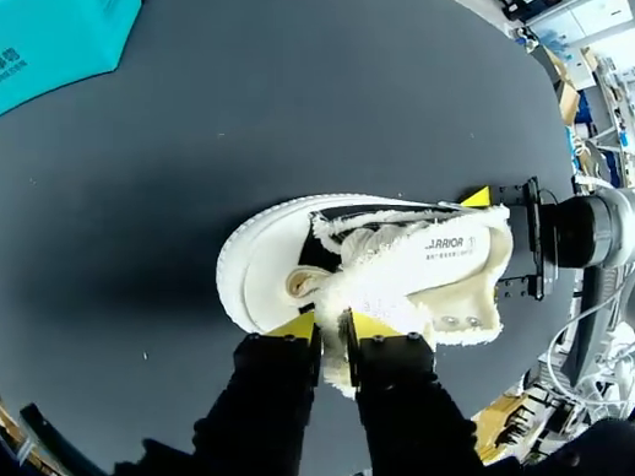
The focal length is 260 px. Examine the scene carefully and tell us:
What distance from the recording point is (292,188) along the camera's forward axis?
0.19m

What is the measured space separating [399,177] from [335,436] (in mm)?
270

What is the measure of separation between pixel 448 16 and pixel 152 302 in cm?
50.6

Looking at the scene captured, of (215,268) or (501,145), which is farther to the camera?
(501,145)

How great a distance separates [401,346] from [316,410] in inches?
7.02

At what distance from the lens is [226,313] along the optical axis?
0.596 ft

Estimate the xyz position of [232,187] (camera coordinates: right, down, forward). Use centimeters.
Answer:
(-6.3, -3.6, 18.1)

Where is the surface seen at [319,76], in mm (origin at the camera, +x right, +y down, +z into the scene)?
(0, -141, 196)

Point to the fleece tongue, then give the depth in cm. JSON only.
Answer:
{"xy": [336, 353], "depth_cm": 11.3}

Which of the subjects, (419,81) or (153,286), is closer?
(153,286)

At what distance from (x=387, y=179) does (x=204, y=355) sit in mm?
214

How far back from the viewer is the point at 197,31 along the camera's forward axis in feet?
0.53

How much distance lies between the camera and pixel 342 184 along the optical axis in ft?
0.67

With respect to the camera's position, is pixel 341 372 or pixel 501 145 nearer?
pixel 341 372

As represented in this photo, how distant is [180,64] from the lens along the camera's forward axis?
0.16m

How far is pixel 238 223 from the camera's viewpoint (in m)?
0.18

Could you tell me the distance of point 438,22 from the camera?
23.9cm

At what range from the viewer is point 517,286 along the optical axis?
20.8cm
